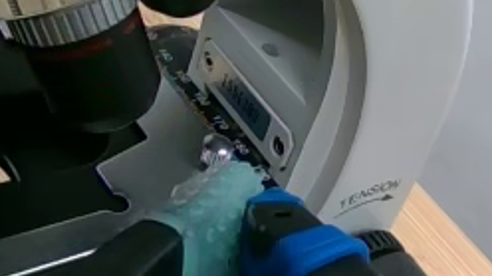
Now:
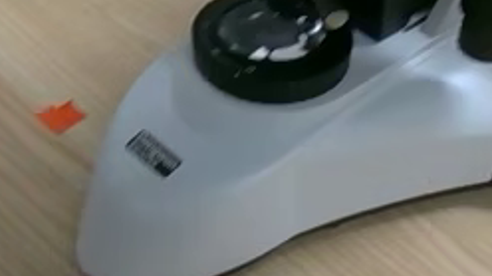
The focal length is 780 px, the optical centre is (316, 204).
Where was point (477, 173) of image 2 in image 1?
out of view
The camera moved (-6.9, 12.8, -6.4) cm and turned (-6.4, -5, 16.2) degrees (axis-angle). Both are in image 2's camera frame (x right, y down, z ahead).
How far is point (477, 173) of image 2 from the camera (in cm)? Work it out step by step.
Match in image 1: out of view, so can't triangulate
Depth: about 36.2 cm
